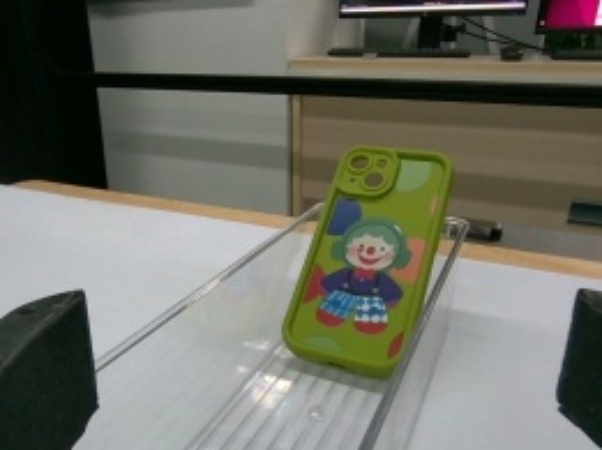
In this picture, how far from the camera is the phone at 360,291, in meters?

I'd say 0.30 meters.

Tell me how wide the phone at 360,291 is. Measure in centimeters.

That'd be about 7 centimeters.

